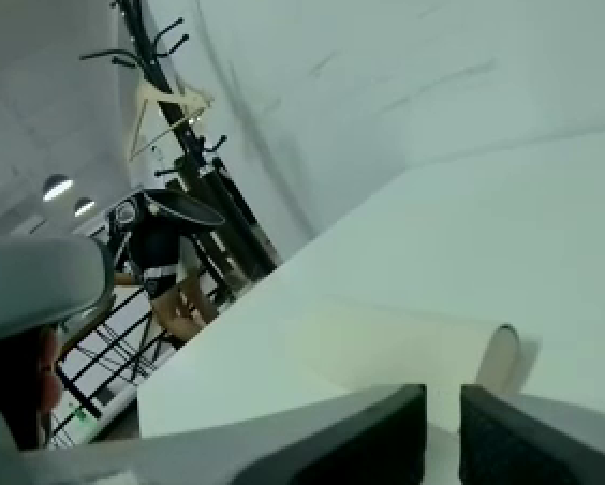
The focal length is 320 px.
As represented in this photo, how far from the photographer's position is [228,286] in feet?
11.461

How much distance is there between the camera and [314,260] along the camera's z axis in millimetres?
503

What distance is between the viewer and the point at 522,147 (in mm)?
420

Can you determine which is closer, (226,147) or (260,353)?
(260,353)

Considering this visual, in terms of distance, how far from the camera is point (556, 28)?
28.5cm

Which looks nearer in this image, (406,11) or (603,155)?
(603,155)

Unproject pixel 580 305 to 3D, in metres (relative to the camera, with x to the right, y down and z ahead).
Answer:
(0.174, 0.047, 0.157)

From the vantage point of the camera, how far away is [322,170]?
98.5cm

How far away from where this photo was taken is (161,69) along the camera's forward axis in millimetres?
1039

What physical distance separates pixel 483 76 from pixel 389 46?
0.675ft

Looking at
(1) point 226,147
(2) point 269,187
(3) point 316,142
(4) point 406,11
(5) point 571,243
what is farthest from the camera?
(1) point 226,147

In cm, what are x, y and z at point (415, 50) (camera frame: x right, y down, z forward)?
(17.7, -34.5, 49.9)

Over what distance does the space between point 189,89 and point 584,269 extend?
1092 mm

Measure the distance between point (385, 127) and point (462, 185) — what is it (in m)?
0.301

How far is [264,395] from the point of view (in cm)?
29.5

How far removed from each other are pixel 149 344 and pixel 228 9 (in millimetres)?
3212

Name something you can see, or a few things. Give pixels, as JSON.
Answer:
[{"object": "case", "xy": [400, 344]}]

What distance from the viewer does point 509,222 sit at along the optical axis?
0.925 ft
